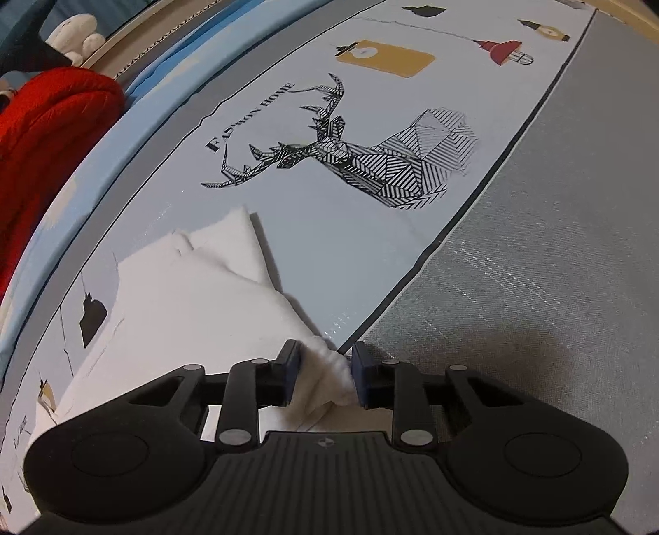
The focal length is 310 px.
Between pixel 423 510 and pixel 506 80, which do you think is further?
pixel 506 80

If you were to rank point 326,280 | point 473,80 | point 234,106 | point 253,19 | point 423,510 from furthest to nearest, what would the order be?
1. point 253,19
2. point 234,106
3. point 473,80
4. point 326,280
5. point 423,510

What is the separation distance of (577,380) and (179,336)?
0.265m

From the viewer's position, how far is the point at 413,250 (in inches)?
7.58

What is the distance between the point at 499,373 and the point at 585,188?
6.19 inches

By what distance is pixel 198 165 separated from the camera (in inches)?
11.97

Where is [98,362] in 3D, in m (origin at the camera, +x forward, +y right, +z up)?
(0.248, -0.238, -0.090)

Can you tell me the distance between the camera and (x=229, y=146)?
298 millimetres

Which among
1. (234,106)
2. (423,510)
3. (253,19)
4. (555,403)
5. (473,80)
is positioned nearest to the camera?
(423,510)

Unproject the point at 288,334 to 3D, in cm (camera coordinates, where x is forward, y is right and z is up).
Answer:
(16.1, -2.0, -3.1)

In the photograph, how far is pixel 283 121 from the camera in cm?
28.5

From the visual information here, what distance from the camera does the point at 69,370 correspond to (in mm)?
262

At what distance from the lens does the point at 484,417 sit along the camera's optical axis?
60 mm

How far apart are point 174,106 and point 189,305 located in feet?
1.183

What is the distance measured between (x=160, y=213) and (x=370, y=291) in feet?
0.798

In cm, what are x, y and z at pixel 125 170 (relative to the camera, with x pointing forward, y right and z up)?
(37.4, -30.3, 15.9)

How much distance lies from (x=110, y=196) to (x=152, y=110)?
16.5 centimetres

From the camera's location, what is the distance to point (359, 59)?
0.982ft

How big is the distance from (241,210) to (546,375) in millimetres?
247

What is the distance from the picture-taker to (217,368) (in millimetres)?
170

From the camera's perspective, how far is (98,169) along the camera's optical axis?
39.0 cm

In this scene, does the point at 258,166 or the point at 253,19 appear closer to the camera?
the point at 258,166
